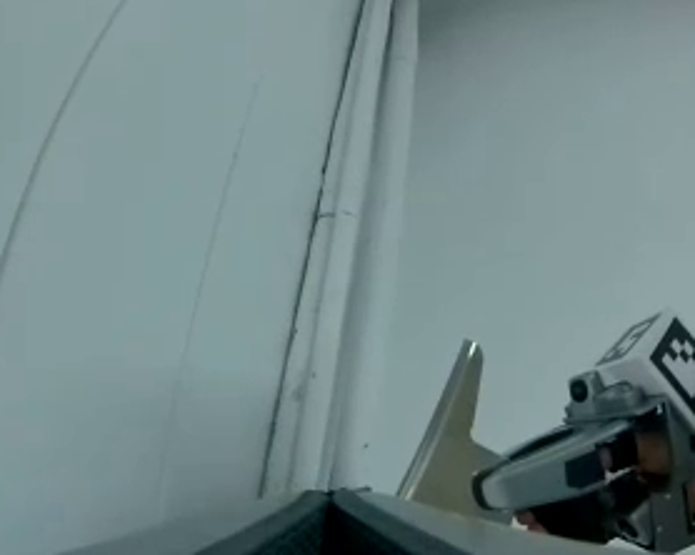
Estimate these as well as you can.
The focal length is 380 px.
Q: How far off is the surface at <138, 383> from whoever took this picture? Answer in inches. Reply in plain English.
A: Along the camera's viewing axis, the surface at <138, 383> is 17.5 in out.
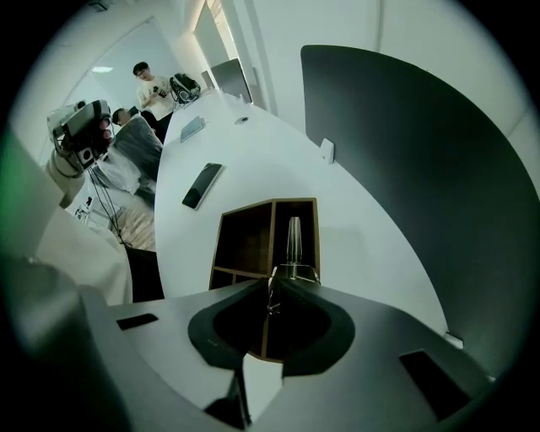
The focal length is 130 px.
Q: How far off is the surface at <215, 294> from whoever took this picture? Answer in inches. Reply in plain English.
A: Along the camera's viewing axis, the surface at <215, 294> is 2.8 in out.
